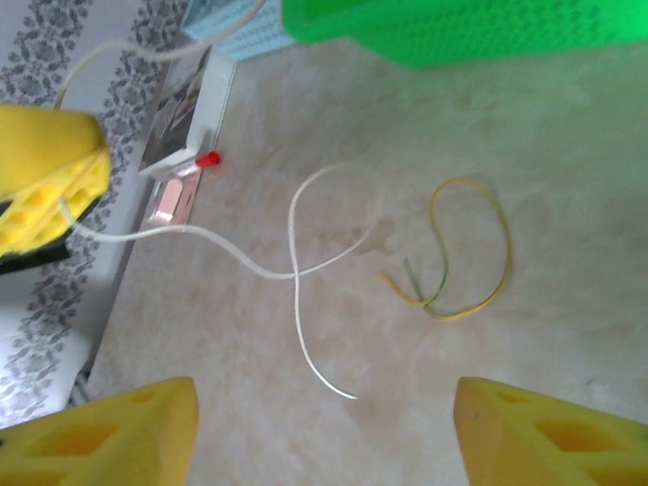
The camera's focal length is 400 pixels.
> how far ahead of the gripper tips is the green basket seen at (417,32) along its axis
Use inches. Number only.
7.4
> In the image from the wrist camera, what shift lines the gripper up on the green basket seen at (417,32) (inches)?
2.1 to the right, 3.3 up
